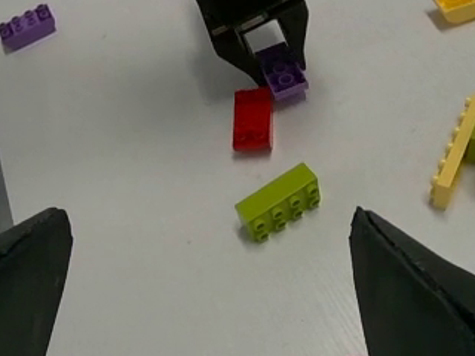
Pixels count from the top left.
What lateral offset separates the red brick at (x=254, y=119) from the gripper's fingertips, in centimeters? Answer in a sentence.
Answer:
Taken left-right from the claw, the red brick at (x=254, y=119) is located 2.1 centimeters to the right.
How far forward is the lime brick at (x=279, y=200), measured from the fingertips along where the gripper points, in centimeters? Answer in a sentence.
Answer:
The approach depth from the fingertips to the lime brick at (x=279, y=200) is about 16.8 centimeters.
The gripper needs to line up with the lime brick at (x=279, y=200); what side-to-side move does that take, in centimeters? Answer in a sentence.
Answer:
Laterally, the lime brick at (x=279, y=200) lies away from the gripper tips by 3.9 centimeters to the right.
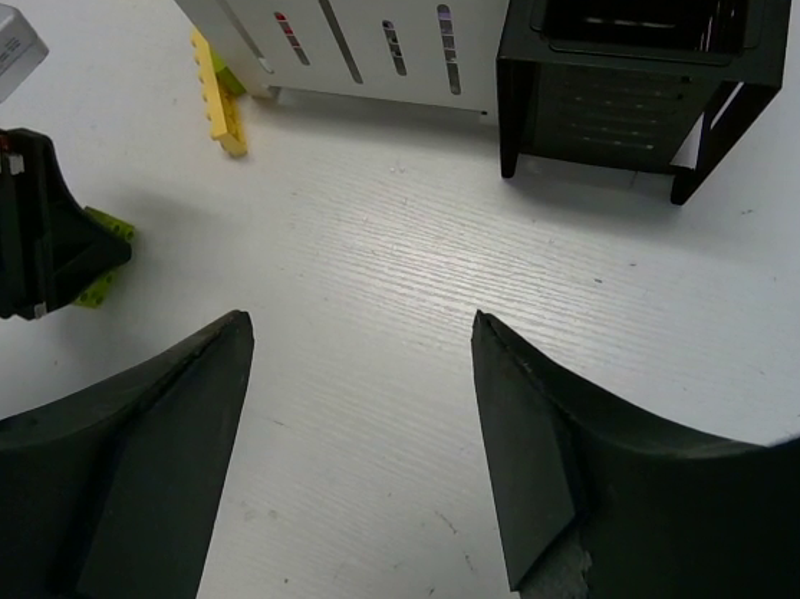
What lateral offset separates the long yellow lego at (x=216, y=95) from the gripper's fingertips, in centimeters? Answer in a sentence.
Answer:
Taken left-right from the claw, the long yellow lego at (x=216, y=95) is located 11.0 centimeters to the left.
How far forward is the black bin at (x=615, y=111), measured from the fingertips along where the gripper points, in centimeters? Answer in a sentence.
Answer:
The approach depth from the fingertips to the black bin at (x=615, y=111) is about 14.6 centimeters.
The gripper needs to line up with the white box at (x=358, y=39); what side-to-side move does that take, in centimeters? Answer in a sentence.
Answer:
Laterally, the white box at (x=358, y=39) lies away from the gripper tips by 1.0 centimeters to the left.
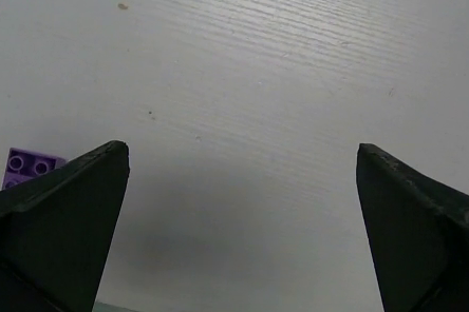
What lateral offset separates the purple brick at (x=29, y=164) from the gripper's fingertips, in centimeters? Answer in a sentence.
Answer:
Taken left-right from the claw, the purple brick at (x=29, y=164) is located 14.2 centimeters to the left.
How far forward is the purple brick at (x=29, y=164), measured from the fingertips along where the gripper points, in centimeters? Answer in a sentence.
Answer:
The approach depth from the fingertips to the purple brick at (x=29, y=164) is about 5.6 centimeters.
